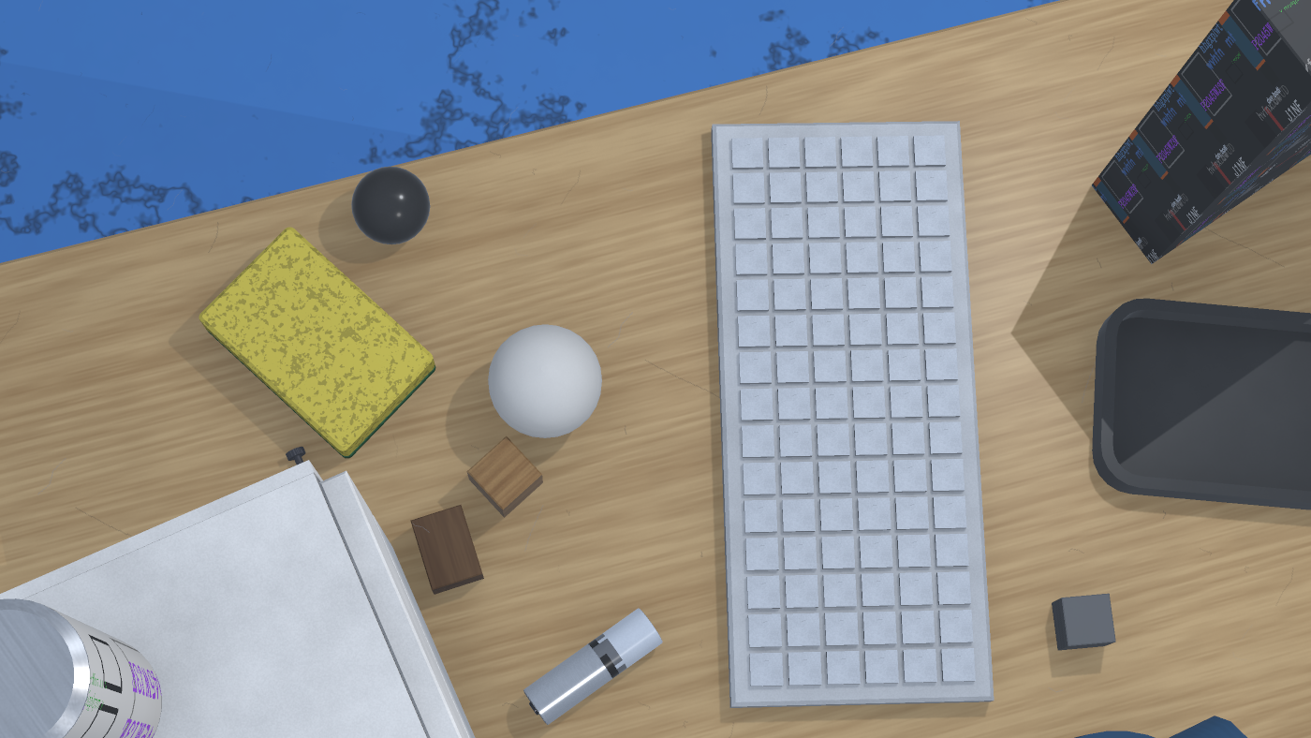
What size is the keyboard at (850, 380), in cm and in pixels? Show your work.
Actual size ≈ 30.1 cm
Opposite edges: (842, 122), (861, 705)
Size in pixels = √((861 - 842)² + (705 - 122)²) = 583 px
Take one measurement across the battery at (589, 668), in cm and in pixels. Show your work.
Actual size ≈ 7.1 cm
Opposite edges: (533, 708), (652, 624)
Size in pixels = √((652 - 533)² + (708 - 624)²) = 146 px
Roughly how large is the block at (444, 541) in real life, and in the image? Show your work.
Actual size ≈ 3.9 cm
Opposite edges: (435, 512), (458, 586)
Size in pixels = √((458 - 435)² + (586 - 512)²) = 77 px
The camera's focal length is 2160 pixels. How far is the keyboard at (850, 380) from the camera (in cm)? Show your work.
Distance from the camera = focal length × actual size / size in pixels = 2160 × 30.1 / 583 = 111.5 cm
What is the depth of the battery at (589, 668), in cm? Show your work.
Distance from the camera = focal length × actual size / size in pixels = 2160 × 7.1 / 146 = 105.0 cm
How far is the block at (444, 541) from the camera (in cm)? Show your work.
Distance from the camera = focal length × actual size / size in pixels = 2160 × 3.9 / 77 = 109.4 cm
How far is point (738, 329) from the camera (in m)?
1.098
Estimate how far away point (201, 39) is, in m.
1.997
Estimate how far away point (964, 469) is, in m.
1.090
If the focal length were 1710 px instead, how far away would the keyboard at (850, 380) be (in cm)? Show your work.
Distance from the camera = focal length × actual size / size in pixels = 1710 × 30.1 / 583 = 88.3 cm
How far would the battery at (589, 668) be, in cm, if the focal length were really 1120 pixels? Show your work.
Distance from the camera = focal length × actual size / size in pixels = 1120 × 7.1 / 146 = 54.5 cm
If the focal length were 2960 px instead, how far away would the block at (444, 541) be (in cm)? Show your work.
Distance from the camera = focal length × actual size / size in pixels = 2960 × 3.9 / 77 = 149.9 cm
